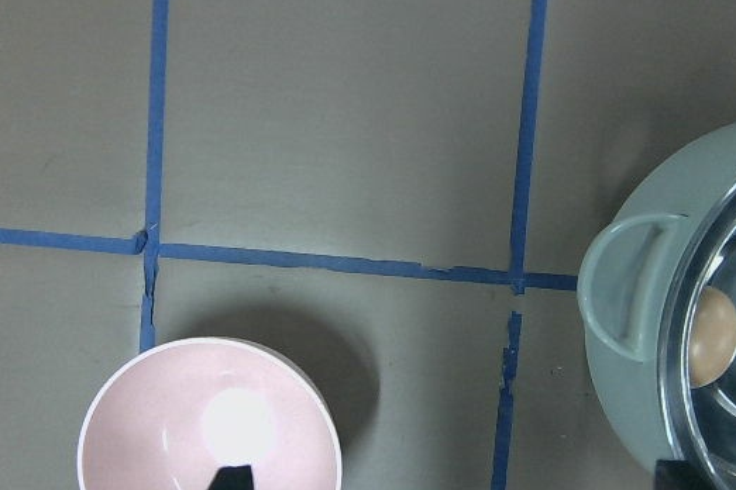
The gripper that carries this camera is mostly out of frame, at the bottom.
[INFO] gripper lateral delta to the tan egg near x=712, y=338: Right by 15 centimeters.
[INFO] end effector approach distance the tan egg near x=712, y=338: 19 centimeters.
